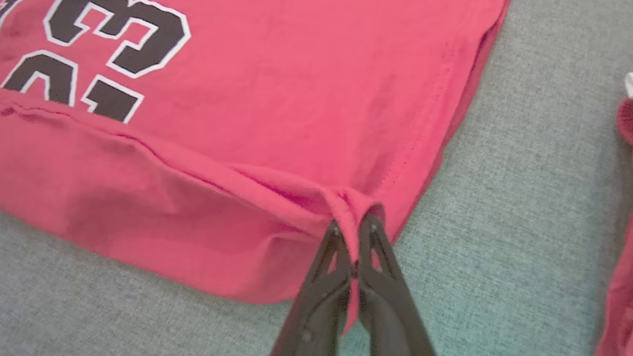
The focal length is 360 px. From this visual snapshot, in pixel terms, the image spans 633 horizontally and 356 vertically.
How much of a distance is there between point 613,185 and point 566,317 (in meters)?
0.06

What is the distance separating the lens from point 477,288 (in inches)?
5.33

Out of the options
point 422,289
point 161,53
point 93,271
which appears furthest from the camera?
point 161,53

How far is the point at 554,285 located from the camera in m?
0.13

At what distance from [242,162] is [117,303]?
0.257 ft

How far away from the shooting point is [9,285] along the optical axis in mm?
165

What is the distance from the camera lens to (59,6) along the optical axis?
0.683ft

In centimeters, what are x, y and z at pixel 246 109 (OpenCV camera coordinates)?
(-3.2, -3.2, 17.2)

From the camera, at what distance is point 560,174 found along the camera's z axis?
0.481ft

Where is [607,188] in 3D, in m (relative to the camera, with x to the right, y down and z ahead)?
(0.126, 0.004, 0.142)

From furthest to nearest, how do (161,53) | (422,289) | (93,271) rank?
(161,53) > (93,271) > (422,289)

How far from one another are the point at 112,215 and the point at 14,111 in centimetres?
7.6

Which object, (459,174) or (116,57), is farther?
(116,57)

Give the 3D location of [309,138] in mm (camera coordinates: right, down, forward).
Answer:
(-3, -18, 163)

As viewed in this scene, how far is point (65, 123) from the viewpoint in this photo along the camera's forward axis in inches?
6.55

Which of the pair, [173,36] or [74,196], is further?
[173,36]

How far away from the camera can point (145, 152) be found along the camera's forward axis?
15.0 centimetres

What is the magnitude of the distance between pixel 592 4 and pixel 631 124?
85mm

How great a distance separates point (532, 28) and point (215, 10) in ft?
0.54

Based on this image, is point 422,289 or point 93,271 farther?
point 93,271

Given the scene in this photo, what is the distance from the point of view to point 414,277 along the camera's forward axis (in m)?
0.14

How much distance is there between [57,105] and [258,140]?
0.10 m

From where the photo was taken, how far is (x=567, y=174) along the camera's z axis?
14.6cm
